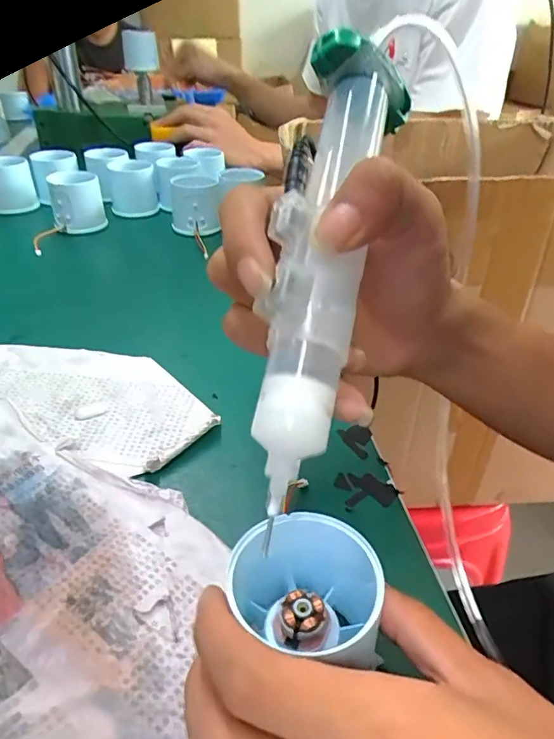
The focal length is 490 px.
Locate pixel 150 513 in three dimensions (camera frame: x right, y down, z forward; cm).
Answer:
(-6.1, 6.9, 23.7)

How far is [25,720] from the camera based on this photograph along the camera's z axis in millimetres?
163

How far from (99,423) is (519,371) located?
239 millimetres

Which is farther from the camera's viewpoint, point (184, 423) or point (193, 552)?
point (184, 423)

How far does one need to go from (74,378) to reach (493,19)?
0.74m

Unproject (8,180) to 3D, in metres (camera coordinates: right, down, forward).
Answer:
(-0.310, -0.218, 0.571)

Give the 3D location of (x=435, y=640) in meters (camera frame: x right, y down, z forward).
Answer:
(0.052, 0.090, 0.164)

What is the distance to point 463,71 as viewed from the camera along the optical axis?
0.67 metres

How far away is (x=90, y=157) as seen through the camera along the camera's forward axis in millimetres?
595

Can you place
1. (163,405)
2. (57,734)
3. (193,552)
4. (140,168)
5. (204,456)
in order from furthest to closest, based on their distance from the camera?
(140,168)
(163,405)
(204,456)
(193,552)
(57,734)

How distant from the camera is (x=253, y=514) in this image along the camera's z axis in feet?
0.79

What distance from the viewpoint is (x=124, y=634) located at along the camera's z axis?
191 millimetres

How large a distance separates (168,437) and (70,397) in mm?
75

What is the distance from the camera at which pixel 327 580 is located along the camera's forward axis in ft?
0.66

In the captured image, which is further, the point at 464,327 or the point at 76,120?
the point at 76,120

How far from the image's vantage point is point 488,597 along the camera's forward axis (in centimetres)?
35.9

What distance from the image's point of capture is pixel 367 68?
0.20m

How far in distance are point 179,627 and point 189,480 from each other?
7.9 cm

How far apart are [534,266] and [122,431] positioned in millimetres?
352

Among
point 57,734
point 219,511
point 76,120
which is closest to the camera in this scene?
point 57,734

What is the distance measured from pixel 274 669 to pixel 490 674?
0.229 ft

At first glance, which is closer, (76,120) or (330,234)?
(330,234)

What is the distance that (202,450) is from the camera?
27.8 centimetres
